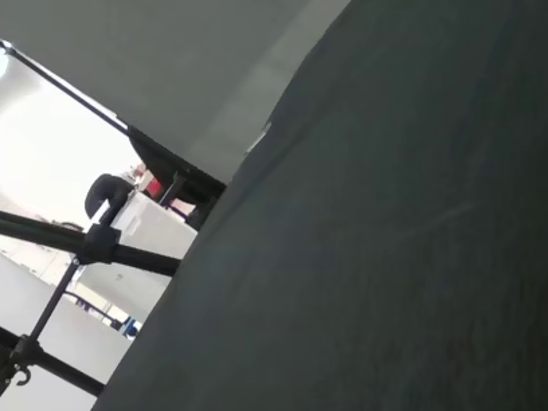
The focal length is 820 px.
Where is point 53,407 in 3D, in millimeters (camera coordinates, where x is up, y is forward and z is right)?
(-631, 2514, -687)

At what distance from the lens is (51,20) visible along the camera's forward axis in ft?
7.00

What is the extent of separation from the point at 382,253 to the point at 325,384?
0.05m

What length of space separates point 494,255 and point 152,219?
2.56m

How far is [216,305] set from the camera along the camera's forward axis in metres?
0.47

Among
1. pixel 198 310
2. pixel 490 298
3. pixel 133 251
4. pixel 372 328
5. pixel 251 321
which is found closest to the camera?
pixel 490 298

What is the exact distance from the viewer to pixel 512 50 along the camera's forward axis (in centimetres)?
29.8

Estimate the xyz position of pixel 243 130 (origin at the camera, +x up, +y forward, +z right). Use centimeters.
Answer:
(20.1, 221.1, -8.1)

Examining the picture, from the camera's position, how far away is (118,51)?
2.14 m

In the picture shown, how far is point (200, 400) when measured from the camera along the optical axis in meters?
0.37

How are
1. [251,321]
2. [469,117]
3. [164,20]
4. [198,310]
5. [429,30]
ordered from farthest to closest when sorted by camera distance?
1. [164,20]
2. [198,310]
3. [429,30]
4. [251,321]
5. [469,117]

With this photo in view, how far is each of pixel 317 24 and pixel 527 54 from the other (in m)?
1.64

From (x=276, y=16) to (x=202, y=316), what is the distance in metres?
1.50

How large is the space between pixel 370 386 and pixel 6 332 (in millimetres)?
811

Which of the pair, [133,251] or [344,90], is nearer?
[344,90]

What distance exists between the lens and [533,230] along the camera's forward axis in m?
0.20

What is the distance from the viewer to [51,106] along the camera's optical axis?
7.18 meters

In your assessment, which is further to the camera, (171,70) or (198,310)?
(171,70)

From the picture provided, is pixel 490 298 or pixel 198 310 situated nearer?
pixel 490 298

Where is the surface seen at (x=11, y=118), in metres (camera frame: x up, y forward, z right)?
(0.763, 7.119, -2.302)

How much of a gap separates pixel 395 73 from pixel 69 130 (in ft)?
22.93

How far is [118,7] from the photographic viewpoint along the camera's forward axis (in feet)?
6.65

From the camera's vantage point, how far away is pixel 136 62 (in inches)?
84.64
